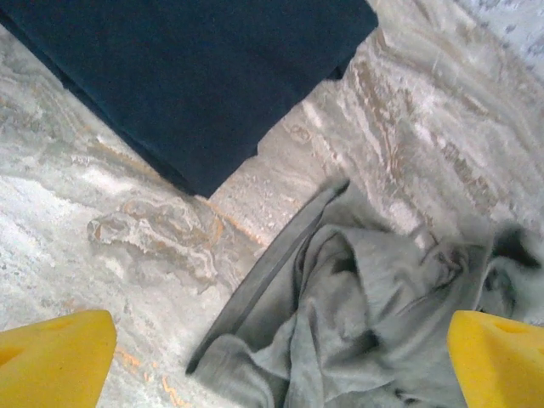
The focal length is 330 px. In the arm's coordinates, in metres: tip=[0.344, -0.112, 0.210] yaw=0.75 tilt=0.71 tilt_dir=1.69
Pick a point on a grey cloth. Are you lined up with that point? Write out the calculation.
Grey cloth: at (337, 320)
Spot straight below the gripper: (171, 271)
Error right in the picture ~ 0.134 m
Error up in the picture ~ -0.045 m
Picture right, in the arm's axes = (cos(yaw), sin(yaw)) = (cos(0.75), sin(0.75)) = (0.732, 0.682)
Picture up, in the arm's axes = (-sin(yaw), cos(yaw)) = (-0.682, 0.732)
Move = error right * picture right + error up * picture up = 0.134 * (0.732, 0.682) + (-0.045) * (-0.682, 0.732) = (0.129, 0.058) m
Goal = tip + move = (0.344, -0.112) + (0.129, 0.058) = (0.473, -0.054) m
Length of the move = sqrt(0.129**2 + 0.058**2) = 0.141 m
Lined up (within 0.02 m)? 0.141 >= 0.02, so no
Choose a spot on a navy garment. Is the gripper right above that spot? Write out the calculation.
Navy garment: at (191, 80)
Spot straight below the gripper: (171, 271)
Error right in the picture ~ 0.007 m
Error up in the picture ~ 0.150 m
Picture right, in the arm's axes = (cos(yaw), sin(yaw)) = (cos(0.75), sin(0.75)) = (0.732, 0.682)
Picture up, in the arm's axes = (-sin(yaw), cos(yaw)) = (-0.682, 0.732)
Move = error right * picture right + error up * picture up = 0.007 * (0.732, 0.682) + 0.150 * (-0.682, 0.732) = (-0.097, 0.115) m
Goal = tip + move = (0.344, -0.112) + (-0.097, 0.115) = (0.247, 0.003) m
Length of the move = sqrt((-0.097)**2 + 0.115**2) = 0.150 m
Lined up (within 0.02 m)? 0.150 >= 0.02, so no
